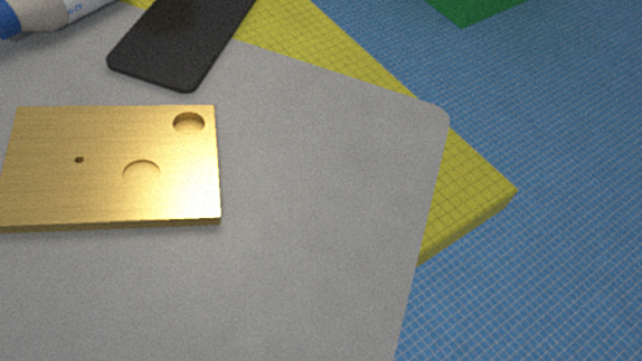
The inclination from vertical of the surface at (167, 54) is 90 deg.
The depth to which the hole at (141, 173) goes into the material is 3 millimetres.
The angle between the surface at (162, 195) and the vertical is 90 deg.
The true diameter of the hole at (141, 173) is 25 millimetres.
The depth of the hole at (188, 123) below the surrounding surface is 8 millimetres.
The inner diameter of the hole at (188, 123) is 23 millimetres.
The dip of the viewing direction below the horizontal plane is 52 deg.
